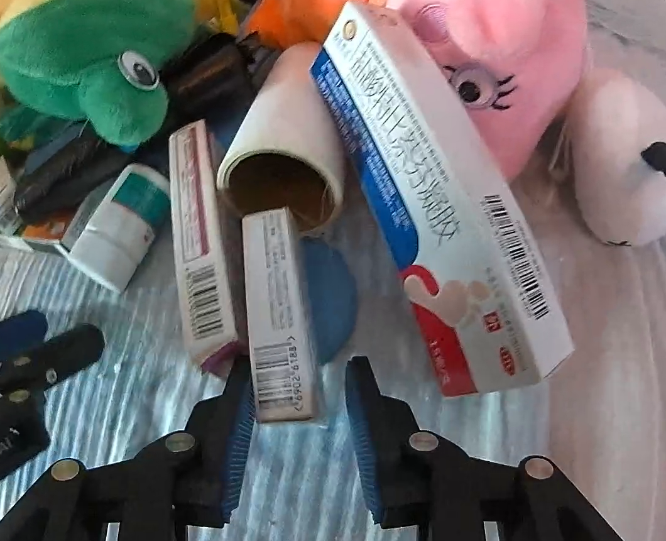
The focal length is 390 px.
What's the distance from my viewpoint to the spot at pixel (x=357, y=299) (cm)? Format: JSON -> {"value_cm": 14.8}
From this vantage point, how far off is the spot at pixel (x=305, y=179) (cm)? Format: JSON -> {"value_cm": 15.1}
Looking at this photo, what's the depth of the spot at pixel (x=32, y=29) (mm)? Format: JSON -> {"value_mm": 103}
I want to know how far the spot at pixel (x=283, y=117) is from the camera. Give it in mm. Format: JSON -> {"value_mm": 133}
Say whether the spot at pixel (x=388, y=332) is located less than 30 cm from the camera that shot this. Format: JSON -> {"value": true}
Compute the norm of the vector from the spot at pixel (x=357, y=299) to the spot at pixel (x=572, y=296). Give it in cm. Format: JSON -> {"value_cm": 8.6}
